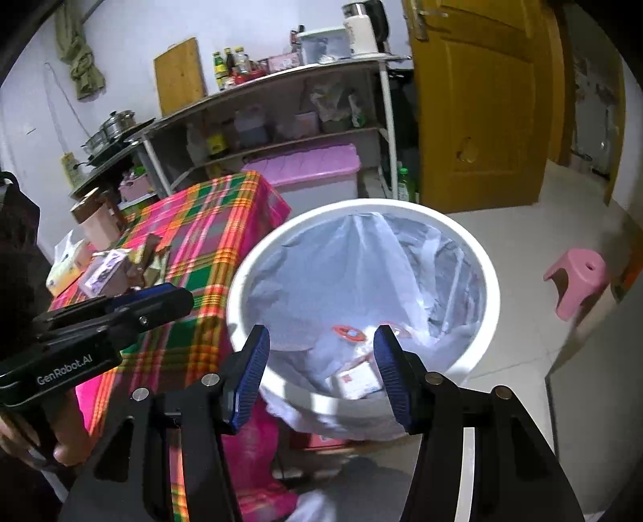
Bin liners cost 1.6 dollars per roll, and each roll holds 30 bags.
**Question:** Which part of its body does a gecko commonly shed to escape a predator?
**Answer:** A gecko commonly sheds its tail to get away.

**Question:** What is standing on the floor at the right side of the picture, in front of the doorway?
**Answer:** It is a small pink plastic stool.

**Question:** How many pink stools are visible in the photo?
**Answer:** Just one

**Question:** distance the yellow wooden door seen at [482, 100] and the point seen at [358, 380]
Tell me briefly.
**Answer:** Looks like 110.7cm.

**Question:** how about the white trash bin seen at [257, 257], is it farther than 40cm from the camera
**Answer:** no

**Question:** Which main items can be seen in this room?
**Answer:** There is a lined white bin, a table with a plaid cloth, a metal shelf, a purple-lidded storage box, a pink stool and a wooden door.

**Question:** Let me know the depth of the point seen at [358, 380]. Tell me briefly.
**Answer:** 22.9cm or so.

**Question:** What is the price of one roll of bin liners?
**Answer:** 1.6 dollars

